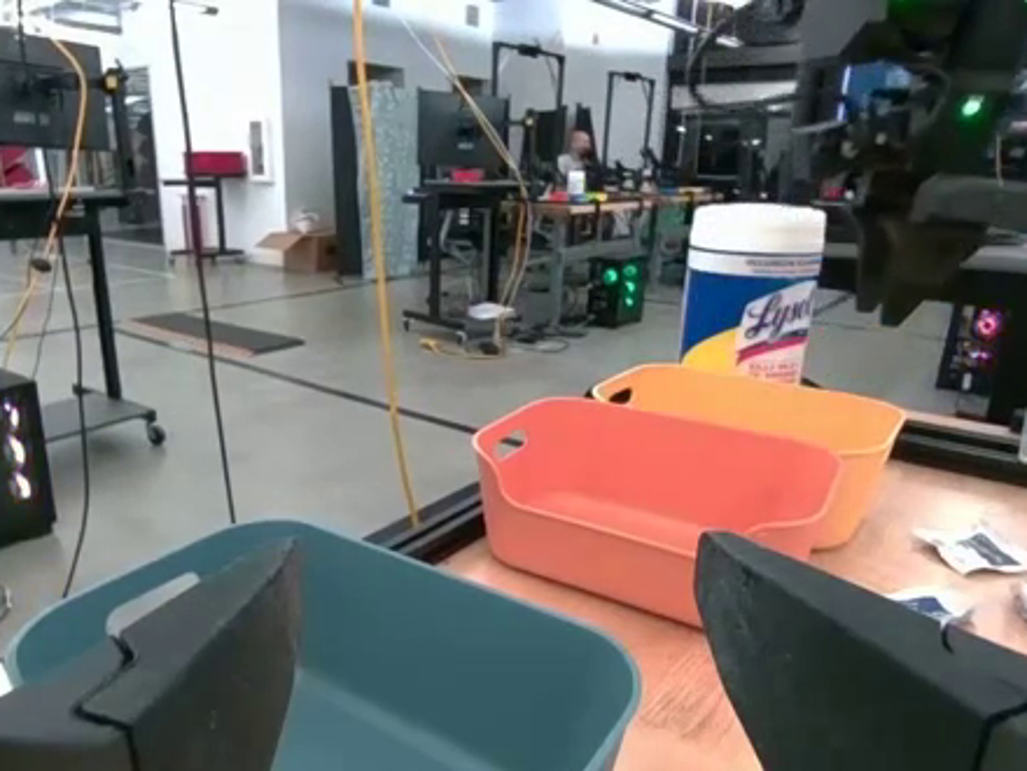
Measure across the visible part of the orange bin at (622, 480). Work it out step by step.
Real span: about 18.8 cm
Opposite edges: (481, 480), (811, 545)
Span in pixels = sqrt((811 - 481)^2 + (545 - 480)^2) = 336 px
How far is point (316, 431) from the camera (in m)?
2.718
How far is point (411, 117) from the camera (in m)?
4.211
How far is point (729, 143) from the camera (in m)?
4.528
